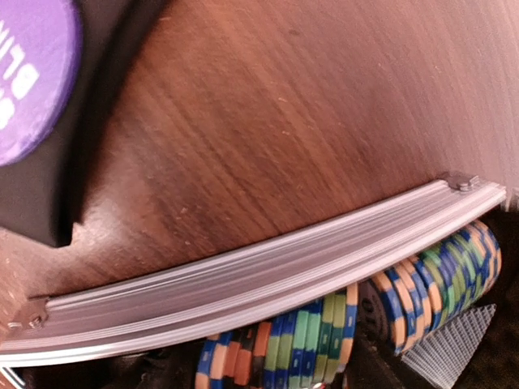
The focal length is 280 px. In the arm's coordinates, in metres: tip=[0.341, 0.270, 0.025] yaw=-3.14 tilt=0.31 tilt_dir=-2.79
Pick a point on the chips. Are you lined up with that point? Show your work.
Chips: pixel (312, 340)
Spot straight below the gripper: (256, 315)
Offset right in the picture: about 0.005 m
Offset up in the picture: about 0.023 m (measured in the arm's xy plane; from this camera angle, the point appears below the landing spot)
Picture right, in the arm's axes = (cos(yaw), sin(yaw)) = (cos(-3.14), sin(-3.14)) = (-1.000, -0.002)
Picture up, in the arm's axes = (-sin(yaw), cos(yaw)) = (0.002, -1.000)
Move = offset right * picture right + offset up * picture up = 0.005 * (-1.000, -0.002) + 0.023 * (0.002, -1.000) = (-0.005, -0.023) m
Goal = tip + move = (0.341, 0.270) + (-0.005, -0.023) = (0.336, 0.247) m
Distance to move = sqrt((-0.005)^2 + (-0.023)^2) = 0.024 m
Lined up (within 0.02 m)? 0.024 >= 0.02, so no
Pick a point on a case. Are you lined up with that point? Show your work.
Case: pixel (243, 284)
Spot straight below the gripper: (256, 315)
Offset right in the picture: about -0.009 m
Offset up in the picture: about 0.034 m
Picture right, in the arm's axes = (cos(yaw), sin(yaw)) = (cos(-3.14), sin(-3.14)) = (-1.000, -0.002)
Picture up, in the arm's axes = (-sin(yaw), cos(yaw)) = (0.002, -1.000)
Move = offset right * picture right + offset up * picture up = -0.009 * (-1.000, -0.002) + 0.034 * (0.002, -1.000) = (0.009, -0.034) m
Goal = tip + move = (0.341, 0.270) + (0.009, -0.034) = (0.350, 0.236) m
Distance to move = sqrt(0.009^2 + (-0.034)^2) = 0.035 m
Lined up (within 0.02 m)? 0.035 >= 0.02, so no
